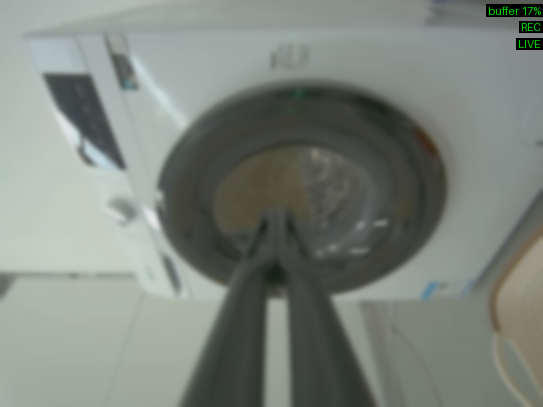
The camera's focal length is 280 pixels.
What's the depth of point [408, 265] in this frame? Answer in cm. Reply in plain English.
Approximately 62.2 cm.

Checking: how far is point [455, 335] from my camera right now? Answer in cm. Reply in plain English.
80.5 cm, roughly.

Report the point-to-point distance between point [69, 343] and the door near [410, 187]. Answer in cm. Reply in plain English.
They're about 163.5 cm apart.

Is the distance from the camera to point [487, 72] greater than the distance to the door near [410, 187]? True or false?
false

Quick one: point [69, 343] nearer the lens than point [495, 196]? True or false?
false

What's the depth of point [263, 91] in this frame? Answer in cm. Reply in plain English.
Maybe 33.9 cm.

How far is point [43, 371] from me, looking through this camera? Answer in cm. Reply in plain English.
Point [43, 371] sits about 121.1 cm away.

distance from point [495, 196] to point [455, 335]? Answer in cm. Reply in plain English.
52.1 cm or so.

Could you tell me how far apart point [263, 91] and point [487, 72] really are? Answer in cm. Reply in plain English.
Just about 30.0 cm.

